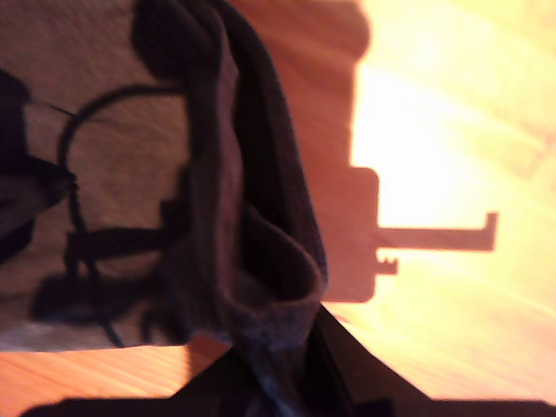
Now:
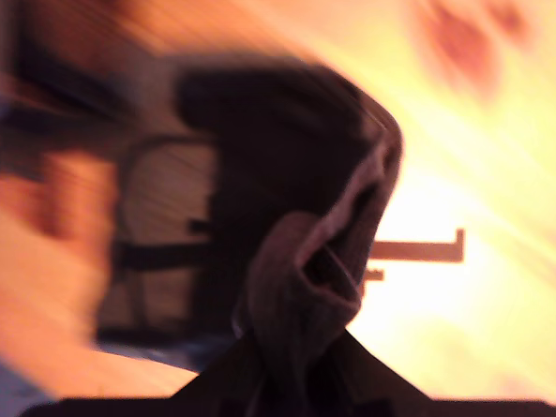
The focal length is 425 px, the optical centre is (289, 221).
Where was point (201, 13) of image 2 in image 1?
out of view
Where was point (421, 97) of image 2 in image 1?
out of view
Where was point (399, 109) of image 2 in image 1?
out of view
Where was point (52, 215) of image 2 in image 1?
out of view
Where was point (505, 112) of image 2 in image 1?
out of view
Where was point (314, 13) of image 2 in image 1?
out of view
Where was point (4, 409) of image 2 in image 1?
out of view
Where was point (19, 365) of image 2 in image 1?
out of view
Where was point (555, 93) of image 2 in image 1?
out of view
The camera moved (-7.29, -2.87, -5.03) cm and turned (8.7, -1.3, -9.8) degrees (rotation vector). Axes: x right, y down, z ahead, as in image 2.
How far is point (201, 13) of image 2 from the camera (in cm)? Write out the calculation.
Match in image 1: out of view, so can't triangulate
Depth by eye ≈ 24.9 cm
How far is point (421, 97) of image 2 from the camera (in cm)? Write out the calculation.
Match in image 1: out of view, so can't triangulate
Depth by eye ≈ 23.6 cm
